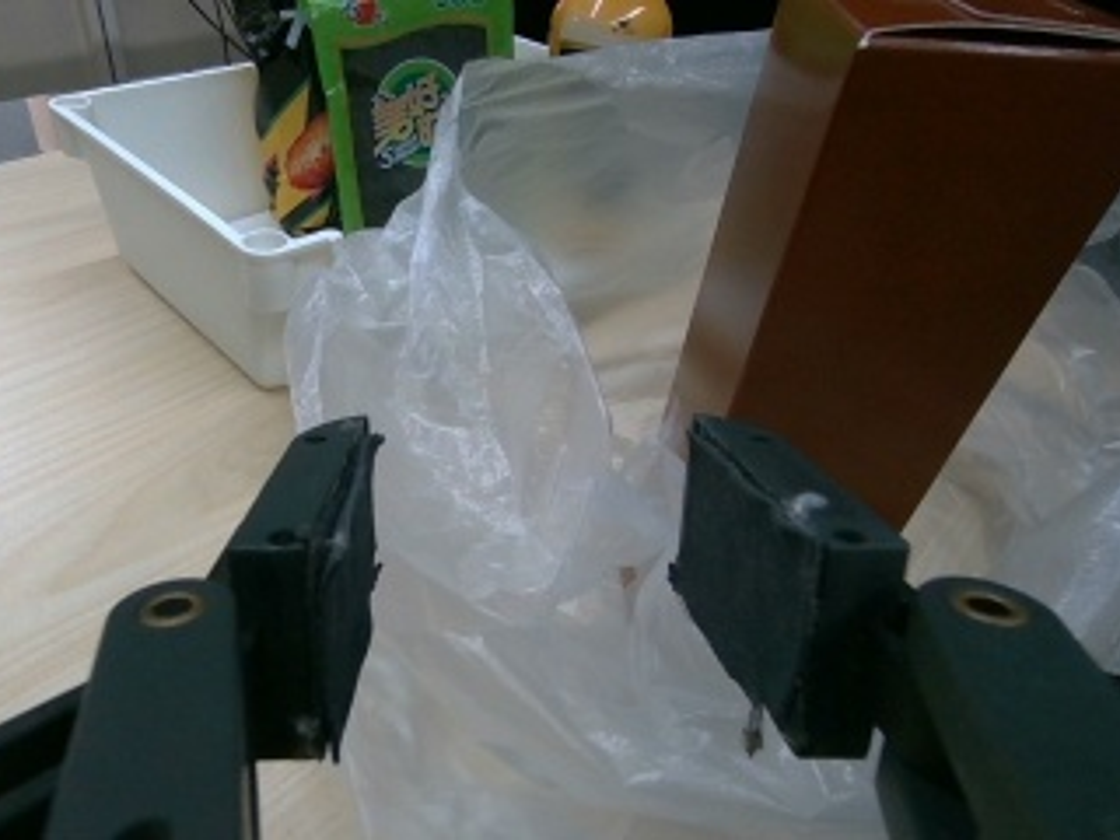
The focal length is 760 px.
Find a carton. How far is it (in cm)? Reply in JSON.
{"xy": [957, 120], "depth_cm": 11.5}
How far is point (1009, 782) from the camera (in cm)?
4.8
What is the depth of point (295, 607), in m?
0.070
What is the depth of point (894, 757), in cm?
6.9
